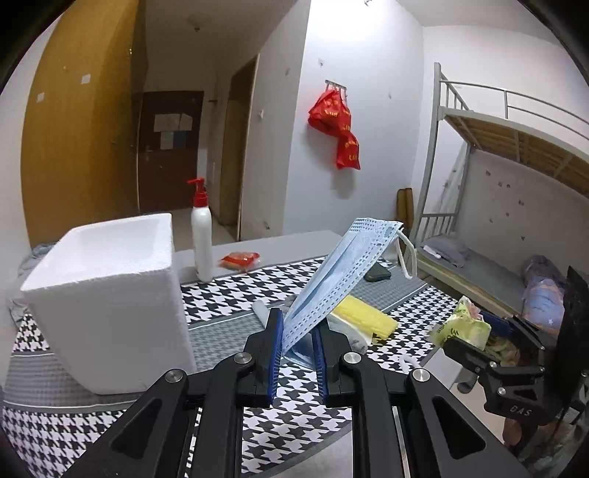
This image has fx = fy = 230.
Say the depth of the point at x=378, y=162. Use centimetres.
around 183.8 centimetres
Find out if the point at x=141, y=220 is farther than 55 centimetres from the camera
no
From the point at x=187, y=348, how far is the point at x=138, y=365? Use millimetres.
around 61 millimetres
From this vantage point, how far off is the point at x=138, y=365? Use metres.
around 0.175 metres
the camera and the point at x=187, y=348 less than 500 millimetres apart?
yes
